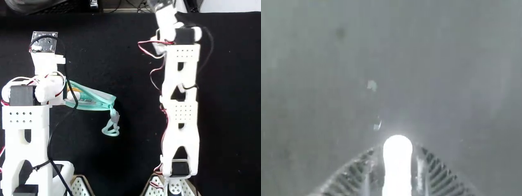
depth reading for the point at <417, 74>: 25.0 cm
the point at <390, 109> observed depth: 24.5 cm
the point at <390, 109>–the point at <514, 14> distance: 14.5 cm
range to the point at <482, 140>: 25.0 cm
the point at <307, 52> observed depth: 24.3 cm
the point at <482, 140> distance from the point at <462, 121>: 2.5 cm
